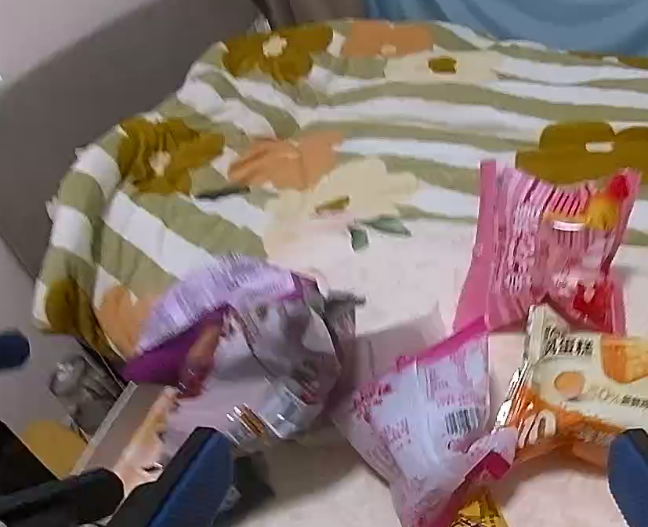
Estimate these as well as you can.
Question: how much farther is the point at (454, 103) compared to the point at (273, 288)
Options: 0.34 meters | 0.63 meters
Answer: 0.63 meters

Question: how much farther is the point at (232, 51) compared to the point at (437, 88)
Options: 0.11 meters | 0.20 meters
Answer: 0.20 meters

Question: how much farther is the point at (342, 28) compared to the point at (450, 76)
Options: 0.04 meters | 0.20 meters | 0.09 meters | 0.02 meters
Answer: 0.20 meters

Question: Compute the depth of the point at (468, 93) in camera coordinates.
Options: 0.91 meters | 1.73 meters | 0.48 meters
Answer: 0.91 meters

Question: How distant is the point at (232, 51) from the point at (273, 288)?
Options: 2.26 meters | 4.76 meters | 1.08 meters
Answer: 1.08 meters

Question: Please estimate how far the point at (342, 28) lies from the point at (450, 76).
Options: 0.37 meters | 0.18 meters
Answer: 0.37 meters

